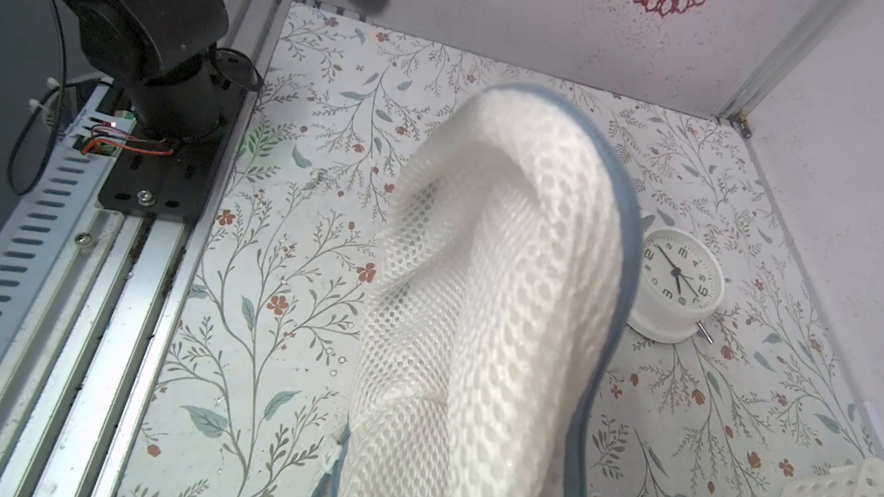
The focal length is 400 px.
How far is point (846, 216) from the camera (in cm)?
55.2
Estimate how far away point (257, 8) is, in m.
0.481
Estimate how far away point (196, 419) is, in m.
0.284
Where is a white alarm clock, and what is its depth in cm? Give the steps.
Location: (682, 274)
Opposite edges: (670, 342), (690, 234)
Size in pixels = sqrt((690 - 670)^2 + (342 - 234)^2) = 110 px
Real size ≈ 11.7 cm
Depth = focal length * real size / size in pixels = 400 * 11.7 / 110 = 42.5 cm
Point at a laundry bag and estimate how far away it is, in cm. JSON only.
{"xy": [456, 459], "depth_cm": 8.6}
